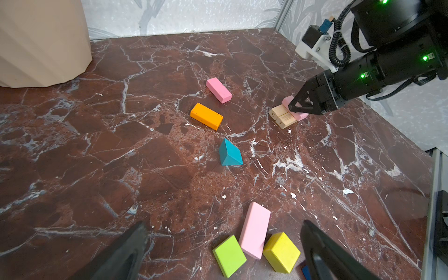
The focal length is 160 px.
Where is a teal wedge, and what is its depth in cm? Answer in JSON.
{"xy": [230, 154], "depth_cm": 24.7}
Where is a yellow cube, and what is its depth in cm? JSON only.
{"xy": [281, 252], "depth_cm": 19.5}
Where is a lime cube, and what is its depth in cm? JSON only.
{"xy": [229, 255], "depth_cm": 19.1}
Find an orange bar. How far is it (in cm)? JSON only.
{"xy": [206, 116], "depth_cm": 29.9}
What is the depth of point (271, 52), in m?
0.564
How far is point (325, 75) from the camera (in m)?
0.269
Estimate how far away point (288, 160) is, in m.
0.316
